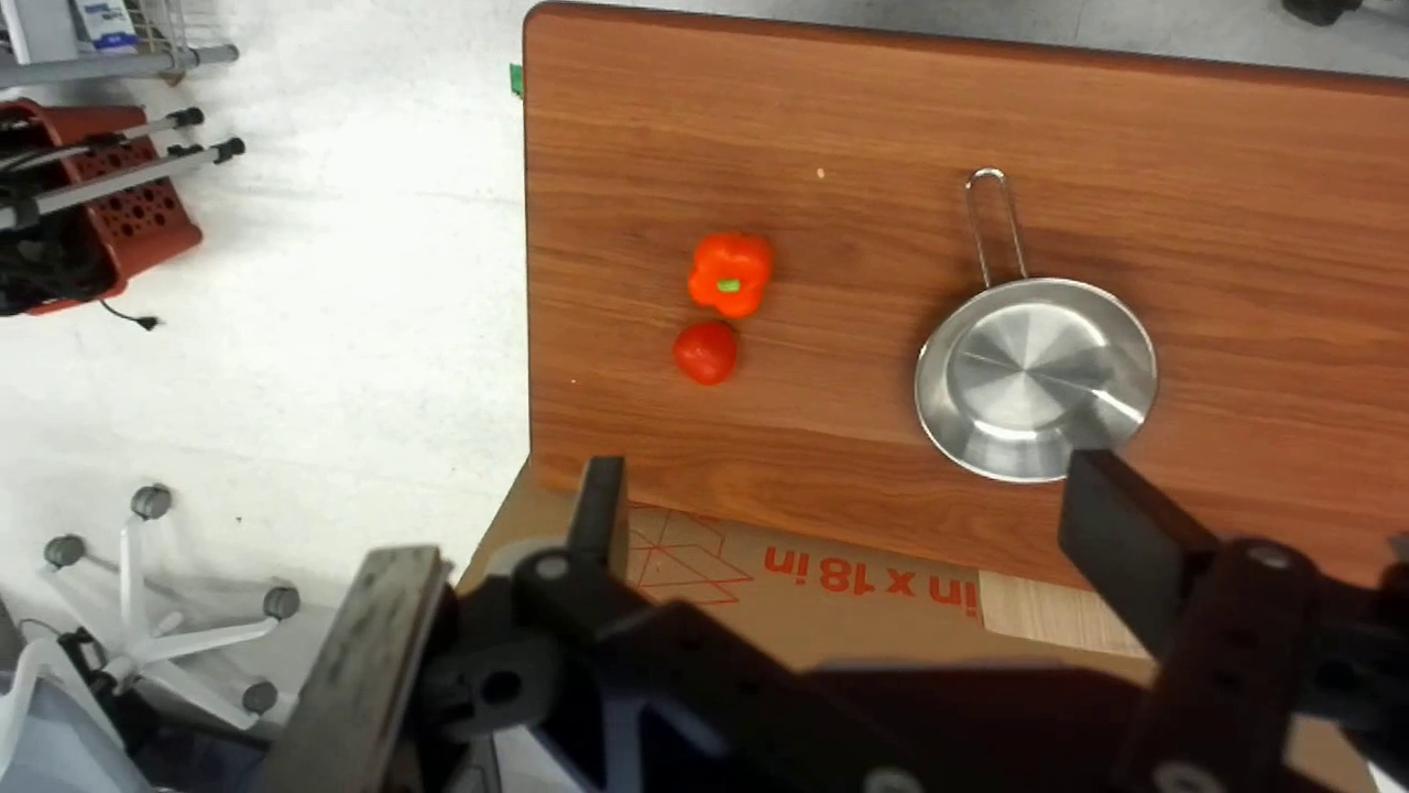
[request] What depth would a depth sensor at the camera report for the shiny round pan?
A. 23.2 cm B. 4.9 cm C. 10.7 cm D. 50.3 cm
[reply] D
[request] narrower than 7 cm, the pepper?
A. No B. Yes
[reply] B
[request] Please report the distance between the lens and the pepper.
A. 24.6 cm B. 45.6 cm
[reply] B
